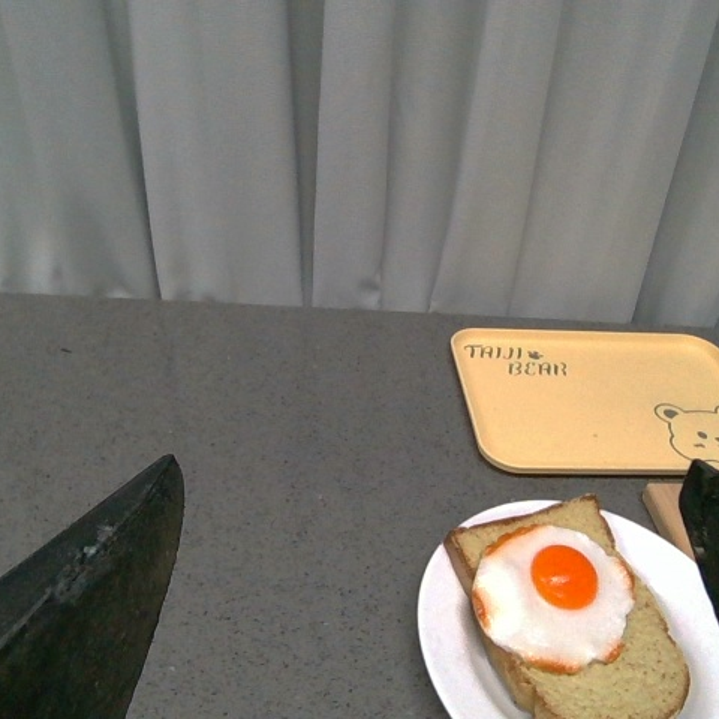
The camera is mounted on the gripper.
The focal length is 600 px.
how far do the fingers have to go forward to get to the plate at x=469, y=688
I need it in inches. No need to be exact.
About 5 inches, forward only.
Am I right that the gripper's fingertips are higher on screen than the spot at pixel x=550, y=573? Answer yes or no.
Yes.
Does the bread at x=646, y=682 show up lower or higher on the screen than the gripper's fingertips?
The bread at x=646, y=682 is lower in the frame.
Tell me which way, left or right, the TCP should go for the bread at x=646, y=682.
Right.
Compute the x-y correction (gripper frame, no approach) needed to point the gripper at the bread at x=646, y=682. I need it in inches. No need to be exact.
The gripper should go 6 inches to the right and 9 inches down.
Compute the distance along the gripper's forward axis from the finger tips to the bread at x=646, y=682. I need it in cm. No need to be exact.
About 12 centimeters, forward only.
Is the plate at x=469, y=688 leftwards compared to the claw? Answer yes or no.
no
